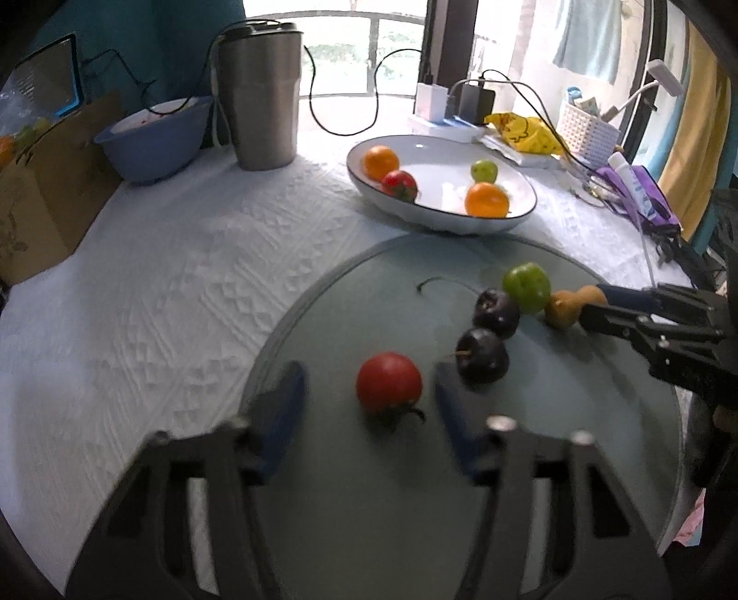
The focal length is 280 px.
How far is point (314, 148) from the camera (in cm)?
31.2
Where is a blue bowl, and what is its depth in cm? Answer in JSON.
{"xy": [147, 147], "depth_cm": 20.0}
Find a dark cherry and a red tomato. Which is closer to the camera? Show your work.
Dark cherry: pixel (483, 361), depth ~ 11.7 cm
Red tomato: pixel (398, 184), depth ~ 19.7 cm
Compare the depths: 11.7 < 19.7
Answer: dark cherry
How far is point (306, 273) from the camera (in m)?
0.176
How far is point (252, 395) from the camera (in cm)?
12.0
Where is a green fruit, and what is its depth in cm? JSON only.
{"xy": [526, 282], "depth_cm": 14.6}
